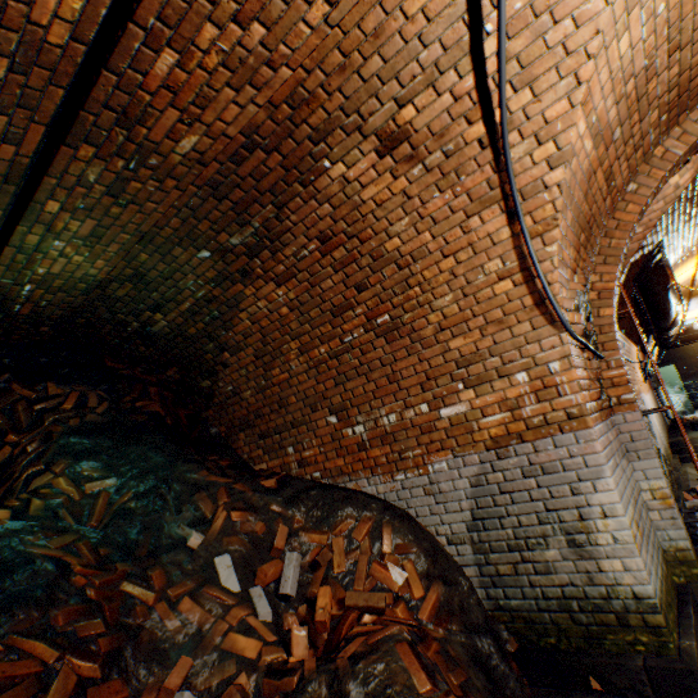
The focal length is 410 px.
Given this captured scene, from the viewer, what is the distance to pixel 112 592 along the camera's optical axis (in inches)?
106

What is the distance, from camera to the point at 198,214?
3.58 m

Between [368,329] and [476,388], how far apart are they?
3.81ft

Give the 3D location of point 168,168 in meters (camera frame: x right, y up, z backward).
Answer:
(-1.27, 1.26, -2.96)

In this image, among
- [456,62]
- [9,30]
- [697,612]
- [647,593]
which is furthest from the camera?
[697,612]

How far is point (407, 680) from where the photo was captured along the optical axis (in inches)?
90.6

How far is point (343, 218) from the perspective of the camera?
11.5ft

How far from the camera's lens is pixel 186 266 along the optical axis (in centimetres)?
411

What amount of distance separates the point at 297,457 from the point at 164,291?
7.78ft

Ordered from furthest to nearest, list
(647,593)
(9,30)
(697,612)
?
(697,612)
(647,593)
(9,30)

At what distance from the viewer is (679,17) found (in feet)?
9.13

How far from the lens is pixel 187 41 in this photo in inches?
87.0

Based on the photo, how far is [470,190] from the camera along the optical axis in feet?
10.2

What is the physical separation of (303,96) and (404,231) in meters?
1.22

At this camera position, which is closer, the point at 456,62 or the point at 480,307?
the point at 456,62

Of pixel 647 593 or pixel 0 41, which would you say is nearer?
pixel 0 41

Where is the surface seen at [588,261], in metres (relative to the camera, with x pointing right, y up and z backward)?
(2.33, 0.85, -4.04)

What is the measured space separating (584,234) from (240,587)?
4151mm

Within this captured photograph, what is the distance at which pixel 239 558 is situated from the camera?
10.7 ft

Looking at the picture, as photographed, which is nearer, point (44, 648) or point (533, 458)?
point (44, 648)

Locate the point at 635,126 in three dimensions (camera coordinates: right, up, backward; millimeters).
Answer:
(2354, 1819, -3447)

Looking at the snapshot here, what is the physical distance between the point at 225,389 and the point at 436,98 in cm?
399

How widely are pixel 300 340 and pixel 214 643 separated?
274cm
